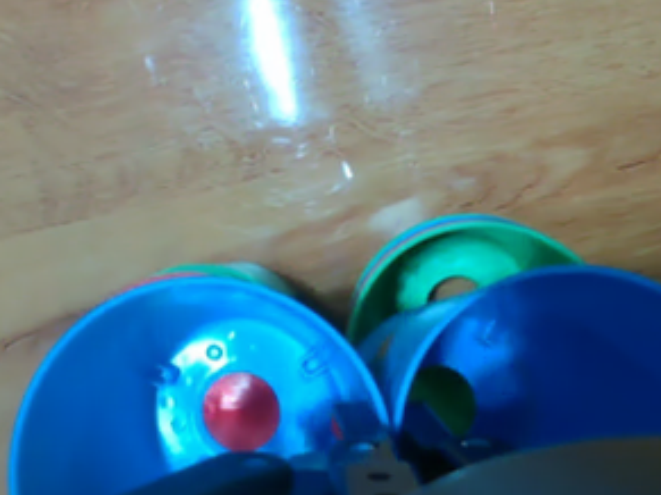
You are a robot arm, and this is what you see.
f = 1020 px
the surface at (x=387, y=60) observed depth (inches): 16.4
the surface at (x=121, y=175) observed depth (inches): 16.8
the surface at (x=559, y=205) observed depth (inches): 16.5
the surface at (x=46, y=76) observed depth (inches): 16.7
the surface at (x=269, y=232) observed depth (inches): 16.8
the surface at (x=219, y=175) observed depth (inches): 16.7
